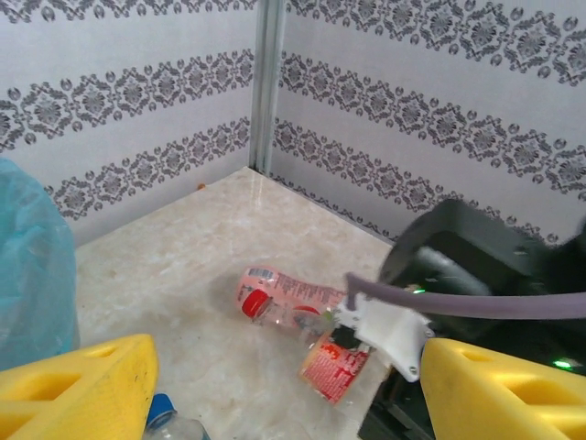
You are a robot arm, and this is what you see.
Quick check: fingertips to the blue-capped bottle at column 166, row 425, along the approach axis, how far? Around 0.153 meters forward.
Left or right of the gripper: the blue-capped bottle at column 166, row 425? left
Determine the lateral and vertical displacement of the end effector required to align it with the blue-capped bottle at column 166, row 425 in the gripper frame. Shift 0.118 meters left and 0.253 meters down.
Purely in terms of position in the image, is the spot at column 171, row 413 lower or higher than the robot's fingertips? In the image, the spot at column 171, row 413 appears lower than the robot's fingertips.
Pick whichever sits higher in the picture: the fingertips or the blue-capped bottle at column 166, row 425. In the picture, the fingertips appear higher than the blue-capped bottle at column 166, row 425.
